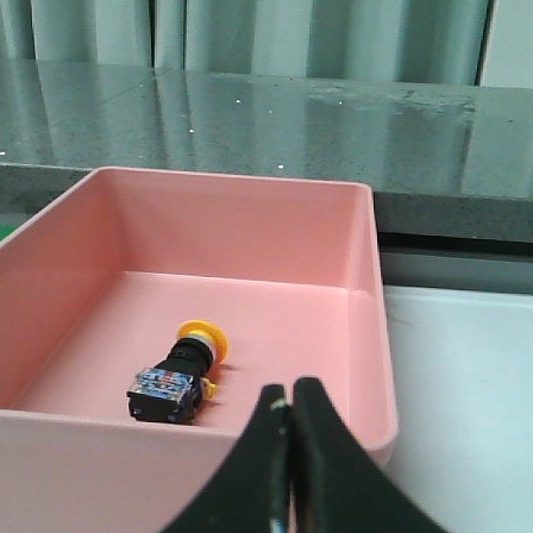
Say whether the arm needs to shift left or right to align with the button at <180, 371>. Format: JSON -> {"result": "left"}
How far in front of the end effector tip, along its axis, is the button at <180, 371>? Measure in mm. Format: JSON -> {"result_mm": 216}
